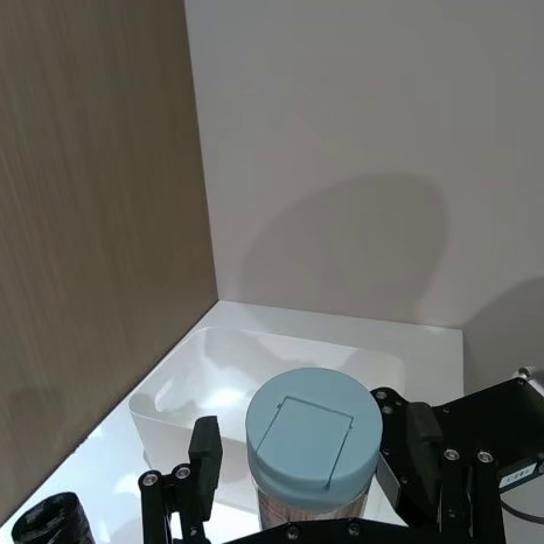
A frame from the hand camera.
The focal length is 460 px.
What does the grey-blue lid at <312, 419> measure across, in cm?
4.7 cm

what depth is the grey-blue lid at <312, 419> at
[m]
0.167 m

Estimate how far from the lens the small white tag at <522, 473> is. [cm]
21.9 cm

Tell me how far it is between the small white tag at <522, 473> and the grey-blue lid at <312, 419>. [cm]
12.3 cm

